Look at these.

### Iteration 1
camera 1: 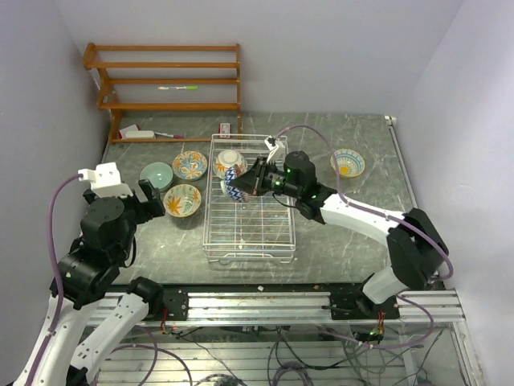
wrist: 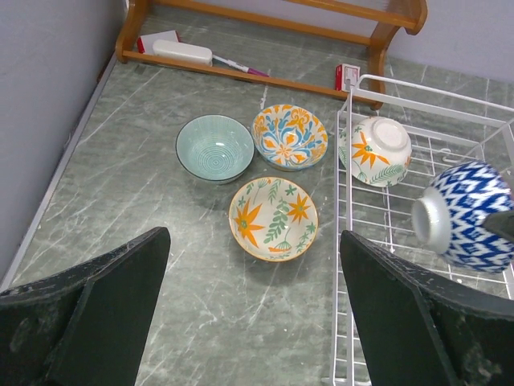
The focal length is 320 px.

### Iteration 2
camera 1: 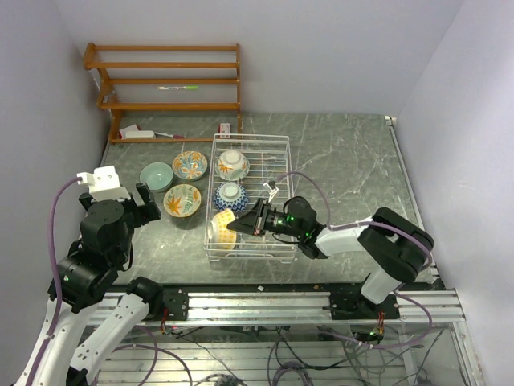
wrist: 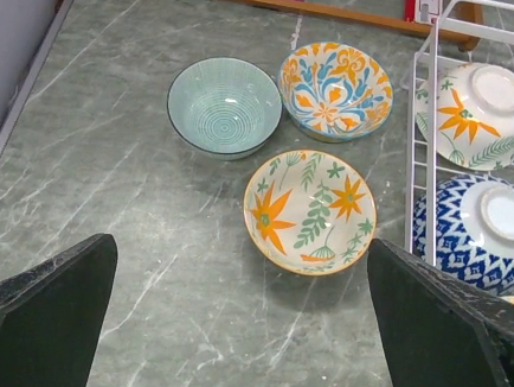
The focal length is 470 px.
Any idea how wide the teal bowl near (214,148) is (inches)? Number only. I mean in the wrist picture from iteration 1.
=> 4
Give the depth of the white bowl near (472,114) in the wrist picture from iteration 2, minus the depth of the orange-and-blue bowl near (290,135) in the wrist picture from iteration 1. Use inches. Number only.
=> -4
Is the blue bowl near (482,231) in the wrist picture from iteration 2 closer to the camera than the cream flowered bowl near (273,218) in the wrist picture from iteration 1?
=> yes
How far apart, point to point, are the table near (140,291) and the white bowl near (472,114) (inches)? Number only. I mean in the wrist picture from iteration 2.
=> 14
